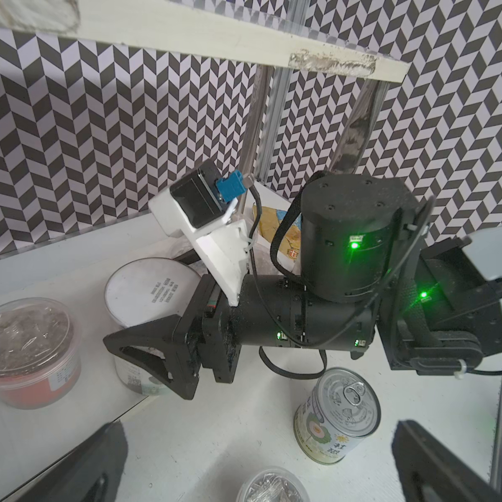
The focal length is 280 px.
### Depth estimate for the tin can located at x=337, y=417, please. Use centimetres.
Maybe 29.4 cm.

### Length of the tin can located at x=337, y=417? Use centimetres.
10.6 cm, roughly.

